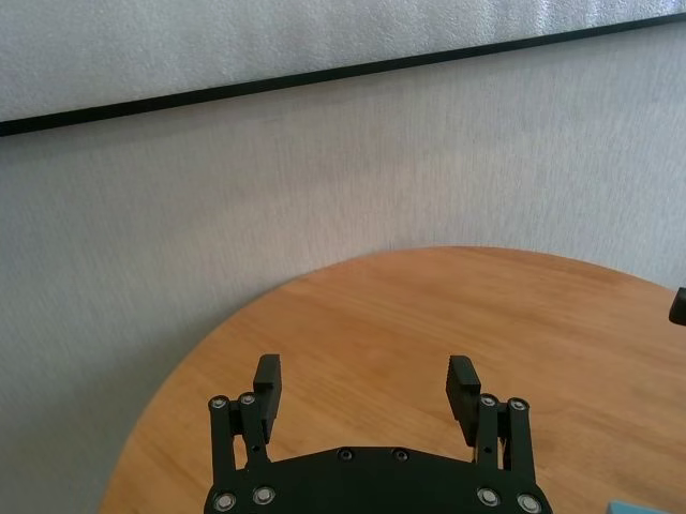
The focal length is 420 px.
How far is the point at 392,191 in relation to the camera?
22.39 inches

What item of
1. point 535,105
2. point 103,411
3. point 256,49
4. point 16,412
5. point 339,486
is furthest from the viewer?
point 535,105

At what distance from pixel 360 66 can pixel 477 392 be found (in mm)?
395

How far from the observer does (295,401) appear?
1.248 feet

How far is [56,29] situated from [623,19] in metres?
0.676

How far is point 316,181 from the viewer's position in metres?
0.517

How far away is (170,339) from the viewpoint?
0.527m

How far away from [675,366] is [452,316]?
0.197m

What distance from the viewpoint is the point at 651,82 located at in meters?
0.687

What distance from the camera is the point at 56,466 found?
1.749ft

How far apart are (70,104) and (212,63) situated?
127 mm

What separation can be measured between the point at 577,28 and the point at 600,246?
449 millimetres

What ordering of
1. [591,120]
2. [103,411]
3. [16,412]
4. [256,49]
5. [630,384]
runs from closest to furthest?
[630,384] → [256,49] → [16,412] → [103,411] → [591,120]

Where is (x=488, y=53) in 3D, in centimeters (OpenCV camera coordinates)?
(18.2, -25.3, 50.7)

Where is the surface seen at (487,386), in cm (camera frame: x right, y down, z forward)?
(13.2, 11.0, 37.1)

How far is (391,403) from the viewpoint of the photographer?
1.203ft

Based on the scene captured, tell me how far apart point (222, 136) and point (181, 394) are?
267 mm

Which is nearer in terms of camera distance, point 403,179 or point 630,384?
point 630,384

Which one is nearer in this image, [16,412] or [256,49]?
[256,49]

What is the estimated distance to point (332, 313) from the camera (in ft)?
1.595

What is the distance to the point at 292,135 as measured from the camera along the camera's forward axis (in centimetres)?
47.9

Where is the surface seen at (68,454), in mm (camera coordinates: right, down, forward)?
(-346, 248, 533)
